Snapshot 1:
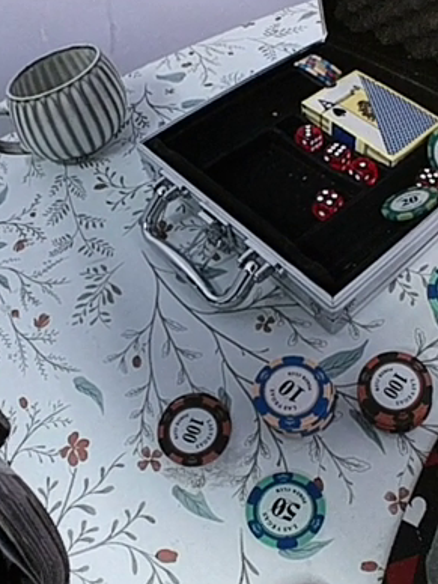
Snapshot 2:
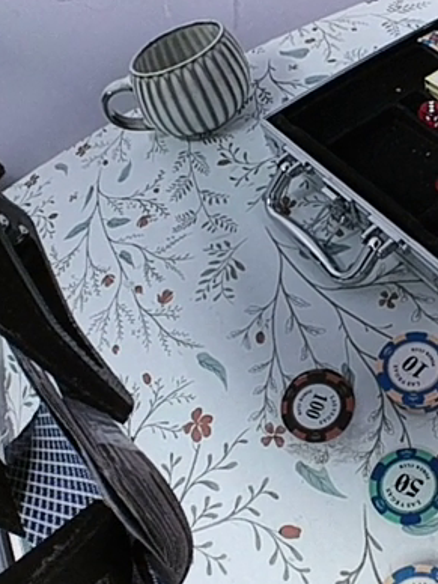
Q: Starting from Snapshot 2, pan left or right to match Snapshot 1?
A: right
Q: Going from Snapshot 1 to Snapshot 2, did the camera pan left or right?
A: left
